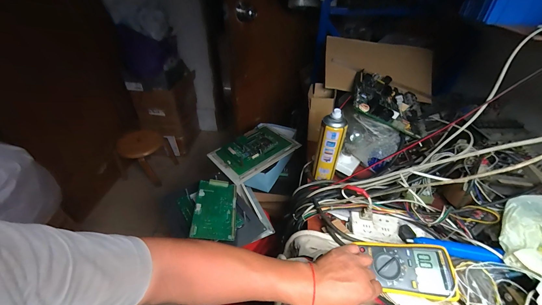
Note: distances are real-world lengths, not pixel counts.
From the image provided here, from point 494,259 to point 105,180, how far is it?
5.153 ft

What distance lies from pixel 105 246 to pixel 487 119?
100.4cm

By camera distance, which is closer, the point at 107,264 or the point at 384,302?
the point at 107,264

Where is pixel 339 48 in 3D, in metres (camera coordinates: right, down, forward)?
(0.233, -0.354, 0.796)

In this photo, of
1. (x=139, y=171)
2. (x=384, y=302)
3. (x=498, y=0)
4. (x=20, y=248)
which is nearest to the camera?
(x=20, y=248)

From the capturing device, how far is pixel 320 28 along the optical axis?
3.157ft

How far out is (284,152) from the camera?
34.58 inches

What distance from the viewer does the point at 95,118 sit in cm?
102.3

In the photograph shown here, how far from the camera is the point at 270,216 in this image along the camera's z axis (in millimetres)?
1022

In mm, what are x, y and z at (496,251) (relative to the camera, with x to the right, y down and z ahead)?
(439, 192, 453)

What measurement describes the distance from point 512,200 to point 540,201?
0.048 metres

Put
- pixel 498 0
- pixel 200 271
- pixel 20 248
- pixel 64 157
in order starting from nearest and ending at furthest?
pixel 20 248, pixel 200 271, pixel 498 0, pixel 64 157

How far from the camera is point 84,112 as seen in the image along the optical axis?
3.141ft

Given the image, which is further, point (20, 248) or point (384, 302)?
point (384, 302)

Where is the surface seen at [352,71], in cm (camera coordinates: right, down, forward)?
(27.5, -27.5, 78.9)

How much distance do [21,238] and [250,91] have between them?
1.082 meters

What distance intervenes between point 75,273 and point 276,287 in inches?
9.39

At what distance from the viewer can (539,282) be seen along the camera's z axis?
38.8cm

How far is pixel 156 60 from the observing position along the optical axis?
4.077ft

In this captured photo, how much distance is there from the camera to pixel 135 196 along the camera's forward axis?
145.5 cm

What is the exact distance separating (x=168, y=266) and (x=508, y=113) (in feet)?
3.190

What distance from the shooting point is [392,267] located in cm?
42.8

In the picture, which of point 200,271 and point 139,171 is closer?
point 200,271
